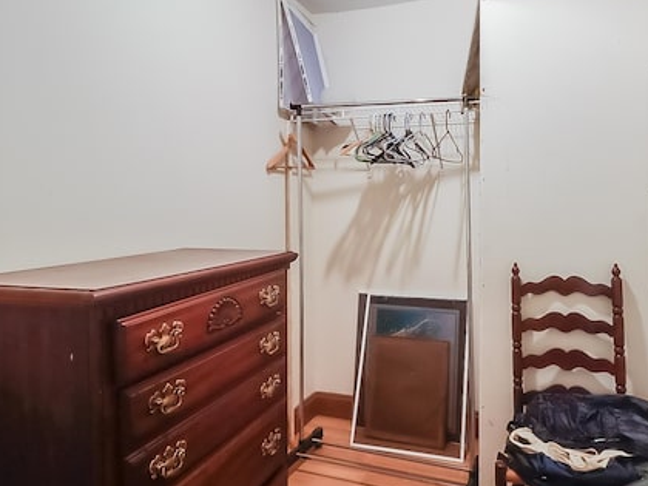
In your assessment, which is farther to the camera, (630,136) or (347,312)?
(347,312)

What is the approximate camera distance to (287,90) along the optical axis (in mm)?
2252

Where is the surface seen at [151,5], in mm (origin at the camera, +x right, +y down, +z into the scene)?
(-587, -832, 1520)

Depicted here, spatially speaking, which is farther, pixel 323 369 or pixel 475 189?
pixel 323 369

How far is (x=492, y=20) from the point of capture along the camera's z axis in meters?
1.52

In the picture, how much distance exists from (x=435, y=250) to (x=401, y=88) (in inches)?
37.3

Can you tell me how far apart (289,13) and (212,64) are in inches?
27.3

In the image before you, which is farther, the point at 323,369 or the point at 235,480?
the point at 323,369

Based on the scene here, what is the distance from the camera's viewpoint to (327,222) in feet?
8.32

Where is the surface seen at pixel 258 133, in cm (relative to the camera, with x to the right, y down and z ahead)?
(-31, -54, 210)

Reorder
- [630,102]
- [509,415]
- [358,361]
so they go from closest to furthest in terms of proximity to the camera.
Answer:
[630,102] → [509,415] → [358,361]

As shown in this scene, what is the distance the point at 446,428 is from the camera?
2213 millimetres

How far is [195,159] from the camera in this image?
1.74 metres

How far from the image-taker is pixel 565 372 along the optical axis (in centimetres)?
152

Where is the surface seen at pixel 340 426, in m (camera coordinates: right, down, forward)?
(0.12, 1.07, 2.55)

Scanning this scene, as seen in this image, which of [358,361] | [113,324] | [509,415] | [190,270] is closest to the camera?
[113,324]

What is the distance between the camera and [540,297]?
155cm

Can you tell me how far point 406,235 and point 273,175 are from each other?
0.80 meters

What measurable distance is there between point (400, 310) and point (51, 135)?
69.5 inches

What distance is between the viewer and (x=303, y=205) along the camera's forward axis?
95.1 inches

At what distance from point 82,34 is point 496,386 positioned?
185cm

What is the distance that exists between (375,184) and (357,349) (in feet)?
3.21

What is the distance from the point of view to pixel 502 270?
5.23 ft
